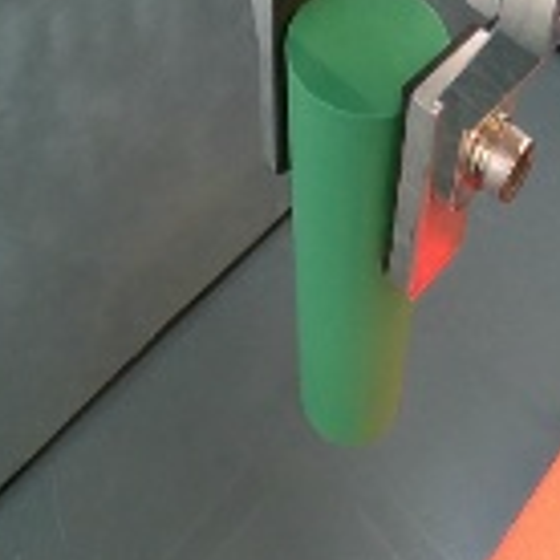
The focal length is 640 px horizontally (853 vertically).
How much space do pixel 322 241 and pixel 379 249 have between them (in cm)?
1.3

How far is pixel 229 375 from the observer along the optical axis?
44.4cm

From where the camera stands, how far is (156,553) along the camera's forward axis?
386mm

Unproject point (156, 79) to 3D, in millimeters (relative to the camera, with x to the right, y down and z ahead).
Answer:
(-86, -105, 454)

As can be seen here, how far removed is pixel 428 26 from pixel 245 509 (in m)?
0.303

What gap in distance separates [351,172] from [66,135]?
1.098ft

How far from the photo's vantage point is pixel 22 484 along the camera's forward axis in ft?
1.366

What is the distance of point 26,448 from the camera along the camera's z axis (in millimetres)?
414

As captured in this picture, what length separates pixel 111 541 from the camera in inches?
15.45

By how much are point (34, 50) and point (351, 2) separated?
33.0 cm

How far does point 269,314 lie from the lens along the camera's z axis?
0.466 m

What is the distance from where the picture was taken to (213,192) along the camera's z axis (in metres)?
0.473

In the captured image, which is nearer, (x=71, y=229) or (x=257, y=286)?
(x=71, y=229)

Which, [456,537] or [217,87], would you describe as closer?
[456,537]

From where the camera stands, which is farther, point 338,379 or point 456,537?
point 456,537

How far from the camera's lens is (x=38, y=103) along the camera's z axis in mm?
418

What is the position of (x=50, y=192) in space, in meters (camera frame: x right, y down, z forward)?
(-0.148, -0.042, 0.421)

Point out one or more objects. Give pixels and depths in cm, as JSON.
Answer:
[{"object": "plain green cylinder peg", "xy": [351, 245], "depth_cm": 14.7}]
